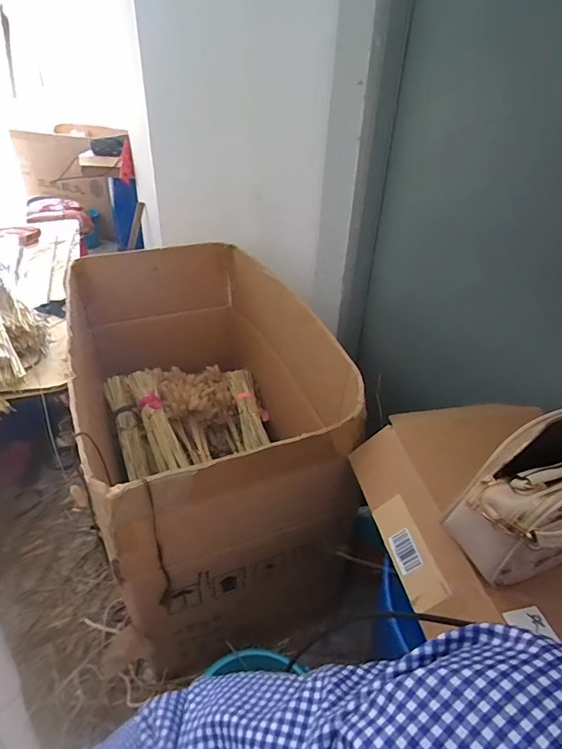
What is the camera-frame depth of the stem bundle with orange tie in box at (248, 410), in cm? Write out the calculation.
Opposite edges: (238, 370), (258, 448)
True span across the view ≈ 21.5 cm
Apparent span = √((258 - 238)² + (448 - 370)²) = 81 px
Focal length ≈ 450 px
Distance from the camera = focal length · true span / apparent span = 450 · 21.5 / 81 = 119.4 cm
